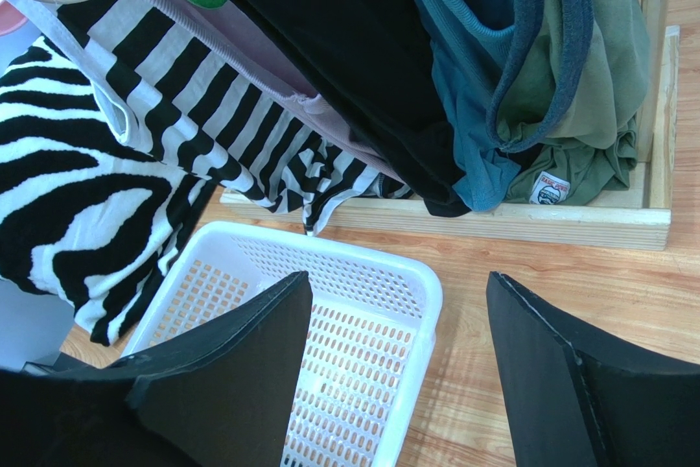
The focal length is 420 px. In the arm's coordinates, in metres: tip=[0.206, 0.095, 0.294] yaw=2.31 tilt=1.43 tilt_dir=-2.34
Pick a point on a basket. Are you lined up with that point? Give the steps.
Basket: at (376, 290)
Where the gripper would land if lowered vertically: (525, 401)
Error right in the picture ≈ -0.125 m
Error up in the picture ≈ 0.107 m
Picture right, in the arm's axes = (cos(yaw), sin(yaw)) = (cos(2.31), sin(2.31)) = (-0.674, 0.739)
Picture up, in the arm's axes = (-sin(yaw), cos(yaw)) = (-0.739, -0.674)
Move = error right × picture right + error up × picture up = -0.125 × (-0.674, 0.739) + 0.107 × (-0.739, -0.674) = (0.005, -0.164) m
Goal = tip + move = (0.206, 0.095) + (0.005, -0.164) = (0.211, -0.069) m
Length of the move = √(0.005² + (-0.164)²) = 0.164 m
Lined up (within 0.02 m)? 0.164 ≥ 0.02, so no
